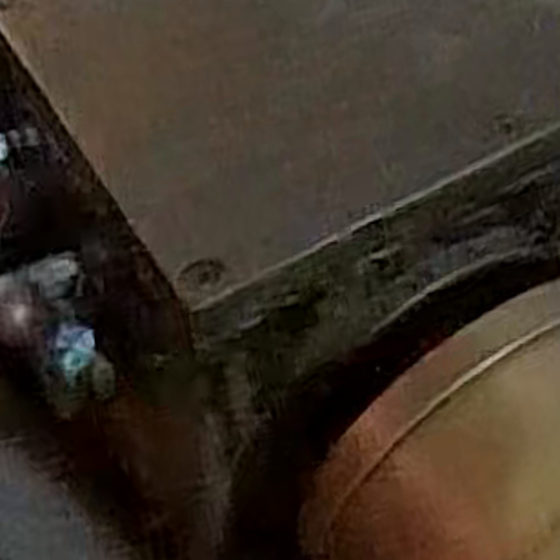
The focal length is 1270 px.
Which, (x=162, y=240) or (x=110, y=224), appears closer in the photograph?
(x=162, y=240)

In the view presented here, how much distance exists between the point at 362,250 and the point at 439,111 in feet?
0.145

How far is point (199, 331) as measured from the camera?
0.319 meters

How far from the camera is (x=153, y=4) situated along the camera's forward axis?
1.201ft

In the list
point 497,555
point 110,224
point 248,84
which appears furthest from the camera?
point 110,224

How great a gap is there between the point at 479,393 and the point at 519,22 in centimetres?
11.0

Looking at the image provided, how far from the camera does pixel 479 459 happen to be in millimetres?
321

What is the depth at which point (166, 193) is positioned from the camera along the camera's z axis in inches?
12.87

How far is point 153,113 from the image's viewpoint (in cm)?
34.2

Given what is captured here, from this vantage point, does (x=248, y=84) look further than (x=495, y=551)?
Yes

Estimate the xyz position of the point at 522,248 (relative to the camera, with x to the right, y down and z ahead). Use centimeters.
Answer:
(7.1, -0.9, 37.0)

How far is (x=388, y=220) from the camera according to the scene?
1.080 feet

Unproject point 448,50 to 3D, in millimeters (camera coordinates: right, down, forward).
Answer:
(47, -65, 354)

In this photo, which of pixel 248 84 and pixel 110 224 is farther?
pixel 110 224

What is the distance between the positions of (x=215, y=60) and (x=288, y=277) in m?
0.071

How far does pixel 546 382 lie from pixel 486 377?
0.049 ft

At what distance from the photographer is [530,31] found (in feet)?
1.171

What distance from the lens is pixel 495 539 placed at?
0.316m

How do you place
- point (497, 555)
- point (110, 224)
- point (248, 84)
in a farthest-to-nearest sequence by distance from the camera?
point (110, 224) > point (248, 84) > point (497, 555)

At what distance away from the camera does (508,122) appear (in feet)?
1.107

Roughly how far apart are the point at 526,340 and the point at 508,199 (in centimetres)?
4.5

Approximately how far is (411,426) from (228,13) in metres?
0.128

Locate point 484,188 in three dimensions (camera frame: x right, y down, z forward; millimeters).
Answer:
(55, -25, 342)
